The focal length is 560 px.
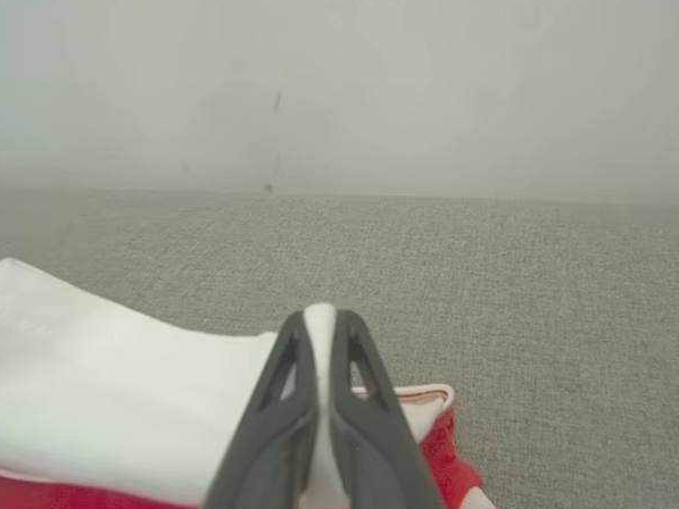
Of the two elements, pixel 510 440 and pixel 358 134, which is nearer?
pixel 510 440

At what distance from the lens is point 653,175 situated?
44.4 cm

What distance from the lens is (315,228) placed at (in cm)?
31.8

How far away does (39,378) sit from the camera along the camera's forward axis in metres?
0.133

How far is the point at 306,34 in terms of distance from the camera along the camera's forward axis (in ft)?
1.476

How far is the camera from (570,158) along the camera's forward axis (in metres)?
0.455

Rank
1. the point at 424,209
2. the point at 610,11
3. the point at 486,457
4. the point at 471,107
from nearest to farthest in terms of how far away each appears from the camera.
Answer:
the point at 486,457 < the point at 424,209 < the point at 610,11 < the point at 471,107

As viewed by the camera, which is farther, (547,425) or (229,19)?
(229,19)

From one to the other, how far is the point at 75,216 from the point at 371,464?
34.8 centimetres

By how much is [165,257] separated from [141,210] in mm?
75

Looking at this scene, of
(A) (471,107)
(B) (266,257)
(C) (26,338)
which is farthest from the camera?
(A) (471,107)

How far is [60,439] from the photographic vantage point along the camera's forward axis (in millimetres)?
130

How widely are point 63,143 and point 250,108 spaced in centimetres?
22.9

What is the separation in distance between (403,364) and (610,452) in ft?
0.257

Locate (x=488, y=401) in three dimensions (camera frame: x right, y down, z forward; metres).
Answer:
(0.054, 0.054, 0.203)

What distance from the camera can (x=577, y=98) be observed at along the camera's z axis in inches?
16.68

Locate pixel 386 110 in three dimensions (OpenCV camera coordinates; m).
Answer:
(0.039, -0.121, 0.472)

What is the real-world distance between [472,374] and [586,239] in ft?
0.369

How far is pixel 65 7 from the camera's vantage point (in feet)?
1.607

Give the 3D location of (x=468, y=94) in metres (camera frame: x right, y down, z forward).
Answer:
(0.101, -0.126, 0.445)

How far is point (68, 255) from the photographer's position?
320mm

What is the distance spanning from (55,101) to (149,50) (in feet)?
0.445

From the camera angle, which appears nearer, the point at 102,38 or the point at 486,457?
the point at 486,457
